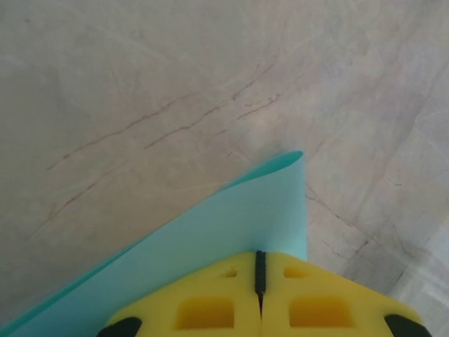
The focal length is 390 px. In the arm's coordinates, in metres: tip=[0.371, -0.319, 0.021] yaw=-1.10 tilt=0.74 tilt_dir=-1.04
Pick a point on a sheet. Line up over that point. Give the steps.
Sheet: pixel (195, 245)
Where the gripper would land: (254, 269)
Gap right in the image ≈ -0.016 m
Gap up in the image ≈ 0.017 m
Image right, in the arm's axes = (cos(yaw), sin(yaw)) = (cos(-1.10), sin(-1.10)) = (0.454, -0.891)
Image up, in the arm's axes = (-sin(yaw), cos(yaw)) = (0.891, 0.454)
Move = gap right × image right + gap up × image up = -0.016 × (0.454, -0.891) + 0.017 × (0.891, 0.454) = (0.008, 0.022) m
Target = tip + move = (0.371, -0.319) + (0.008, 0.022) = (0.379, -0.297) m
Length of the move = √(0.008² + 0.022²) = 0.023 m
Already lined up (within 0.02 m)? 0.023 ≥ 0.02, so no
